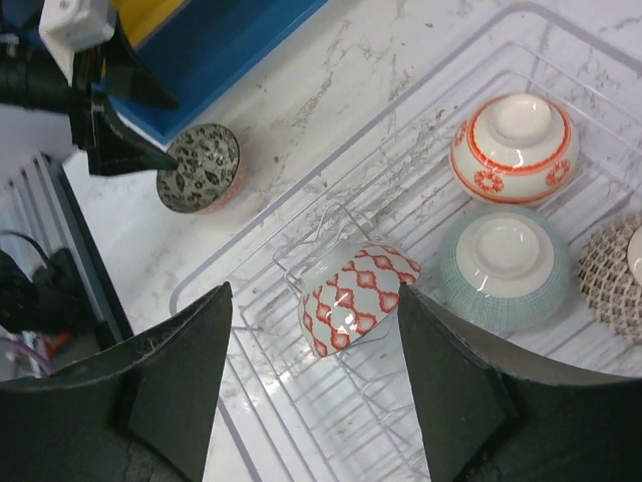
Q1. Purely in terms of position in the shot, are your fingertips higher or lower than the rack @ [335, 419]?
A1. Higher.

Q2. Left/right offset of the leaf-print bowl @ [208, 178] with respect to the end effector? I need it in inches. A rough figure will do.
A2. Left by 6 inches.

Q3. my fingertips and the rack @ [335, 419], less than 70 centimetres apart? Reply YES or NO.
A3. YES.

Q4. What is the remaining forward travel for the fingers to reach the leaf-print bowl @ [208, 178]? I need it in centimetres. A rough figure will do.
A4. About 32 centimetres.

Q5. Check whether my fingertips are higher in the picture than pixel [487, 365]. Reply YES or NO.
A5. YES.

